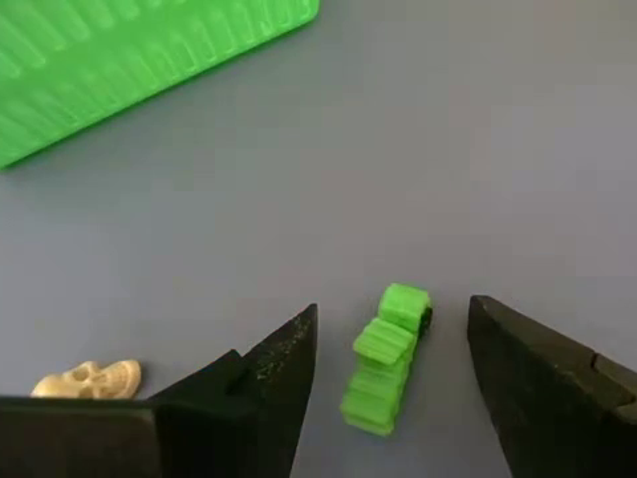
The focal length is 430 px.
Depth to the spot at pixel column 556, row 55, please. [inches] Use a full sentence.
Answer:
The distance between the lens and the spot at pixel column 556, row 55 is 4.8 inches.
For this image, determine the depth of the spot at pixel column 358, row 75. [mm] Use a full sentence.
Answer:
The spot at pixel column 358, row 75 is at a depth of 132 millimeters.
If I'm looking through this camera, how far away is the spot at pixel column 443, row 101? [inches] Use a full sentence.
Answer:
In camera coordinates, the spot at pixel column 443, row 101 has a depth of 4.9 inches.
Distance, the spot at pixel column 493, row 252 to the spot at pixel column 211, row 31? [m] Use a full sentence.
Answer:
As the crow flies, the spot at pixel column 493, row 252 to the spot at pixel column 211, row 31 is 0.106 meters.
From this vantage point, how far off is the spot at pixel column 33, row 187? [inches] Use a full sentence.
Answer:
The spot at pixel column 33, row 187 has a depth from the camera of 5.4 inches.
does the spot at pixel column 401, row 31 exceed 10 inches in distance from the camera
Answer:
nope
